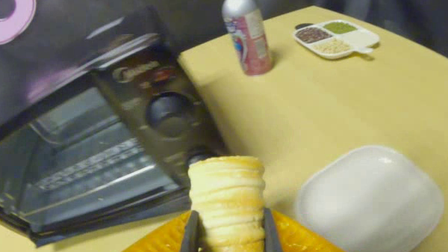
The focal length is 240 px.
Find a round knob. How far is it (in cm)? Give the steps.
Location: (171, 105)
Edges: (146, 110), (190, 117)
Span in pixels = √((190 - 146)² + (117 - 110)²) = 45 px
Physical span ≈ 3.3 cm
Distance from the camera = focal length · physical span / span in pixels = 240 · 3.3 / 45 = 17.6 cm
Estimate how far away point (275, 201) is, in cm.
24.6
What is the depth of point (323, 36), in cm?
45.7
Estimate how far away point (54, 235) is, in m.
0.224
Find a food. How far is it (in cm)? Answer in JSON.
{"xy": [227, 184], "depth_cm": 13.1}
